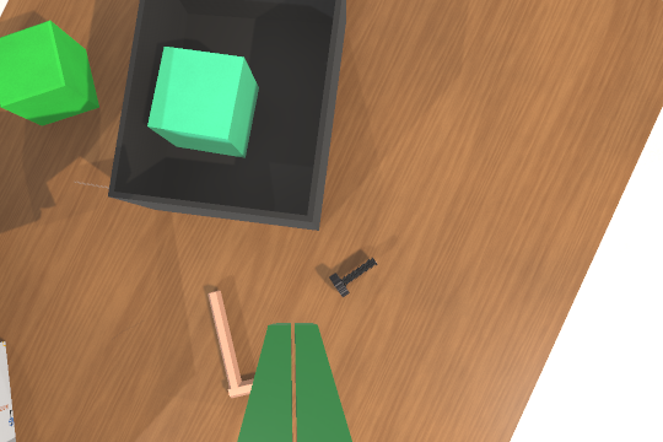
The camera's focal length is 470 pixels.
Query: Euclidean distance, fingertips → the cube at (x=204, y=101)?
(1) 5.5 inches (2) 2.9 inches
Result: (1) 5.5 inches
Query: distance from camera to the hex key at (x=227, y=348)?
(1) 15.5 inches (2) 3.3 inches (3) 5.5 inches (4) 9.3 inches
Result: (4) 9.3 inches
Query: Determine which is closer to the fingertips between the bin at (x=279, y=116) and the bolt at (x=350, y=276).
(1) the bin (2) the bolt
Result: (2) the bolt
Query: Looking at the gripper, is the cube at (x=42, y=74) off to its left or its right?
(1) left (2) right
Result: (1) left
Query: I'm aiming for the hex key at (x=227, y=348): left or right from here?
(1) left (2) right
Result: (1) left
Query: Along the approach axis, how far is the cube at (x=42, y=74) ahead of the jaws?
(1) 6.2 inches (2) 11.9 inches (3) 22.9 inches (4) 3.2 inches
Result: (1) 6.2 inches
Query: how far ahead of the gripper tips is the spot at (x=593, y=362) along its axis
(1) 2.8 inches (2) 2.0 inches
Result: (1) 2.8 inches
Query: The spot at (x=100, y=146) — how far ahead of the fingertips along the approach axis?
(1) 3.1 inches (2) 13.6 inches (3) 6.5 inches
Result: (3) 6.5 inches
